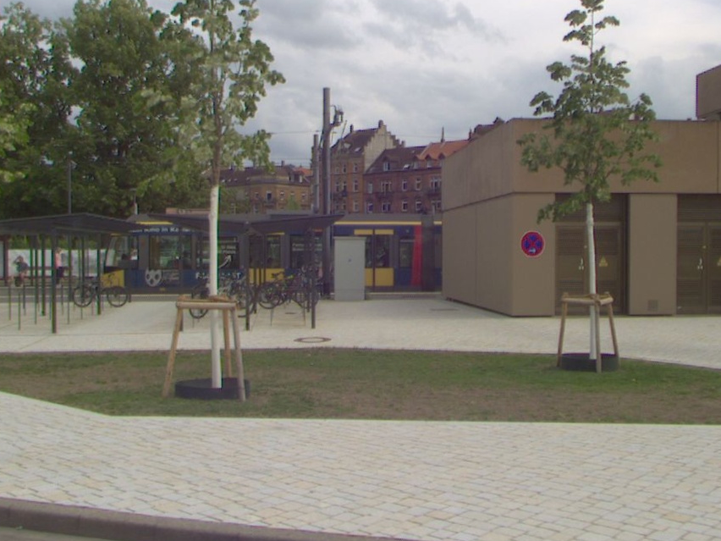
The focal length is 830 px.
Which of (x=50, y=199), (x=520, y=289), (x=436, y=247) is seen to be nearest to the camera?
(x=520, y=289)

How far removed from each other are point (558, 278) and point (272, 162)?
11.2 m

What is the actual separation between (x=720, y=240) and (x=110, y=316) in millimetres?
15825

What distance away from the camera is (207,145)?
9.31 m

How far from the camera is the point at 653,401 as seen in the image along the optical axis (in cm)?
972

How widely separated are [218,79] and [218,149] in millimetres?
821

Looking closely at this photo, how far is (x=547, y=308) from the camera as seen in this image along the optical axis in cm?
1975

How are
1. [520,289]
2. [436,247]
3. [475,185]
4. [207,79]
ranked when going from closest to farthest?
[207,79] < [520,289] < [475,185] < [436,247]

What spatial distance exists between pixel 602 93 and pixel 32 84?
64.1m

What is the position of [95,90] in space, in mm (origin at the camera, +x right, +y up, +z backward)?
(-19192, 12502, -59636)

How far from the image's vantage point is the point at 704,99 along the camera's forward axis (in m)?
28.9

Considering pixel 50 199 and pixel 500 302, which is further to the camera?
pixel 50 199

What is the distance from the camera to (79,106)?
6541cm

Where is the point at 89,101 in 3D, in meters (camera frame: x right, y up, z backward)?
(-19.60, 11.74, -59.68)

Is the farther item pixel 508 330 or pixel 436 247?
pixel 436 247

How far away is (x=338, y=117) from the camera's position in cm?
2868

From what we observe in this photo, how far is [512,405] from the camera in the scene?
30.4ft

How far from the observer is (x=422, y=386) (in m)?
11.4

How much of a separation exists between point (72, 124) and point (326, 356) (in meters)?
48.1

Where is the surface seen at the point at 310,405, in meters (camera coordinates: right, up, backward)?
(-0.57, -1.43, -9.20)

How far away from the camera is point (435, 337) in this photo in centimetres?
1709

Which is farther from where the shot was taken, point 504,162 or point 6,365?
point 504,162

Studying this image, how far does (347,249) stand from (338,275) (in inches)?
35.9
